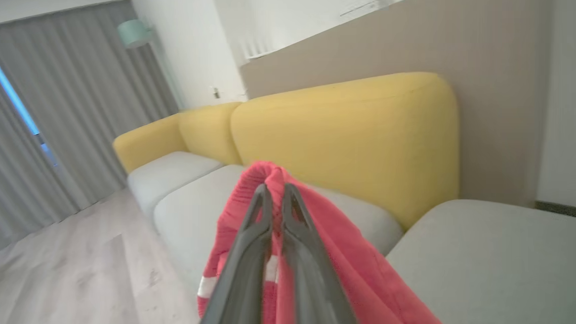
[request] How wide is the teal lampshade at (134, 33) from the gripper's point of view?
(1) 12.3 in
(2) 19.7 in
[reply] 1
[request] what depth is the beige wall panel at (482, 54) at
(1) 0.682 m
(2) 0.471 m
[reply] 1
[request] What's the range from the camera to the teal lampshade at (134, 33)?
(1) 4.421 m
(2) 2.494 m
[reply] 2
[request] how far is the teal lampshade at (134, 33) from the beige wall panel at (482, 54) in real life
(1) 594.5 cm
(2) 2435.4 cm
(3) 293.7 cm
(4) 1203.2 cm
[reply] 3
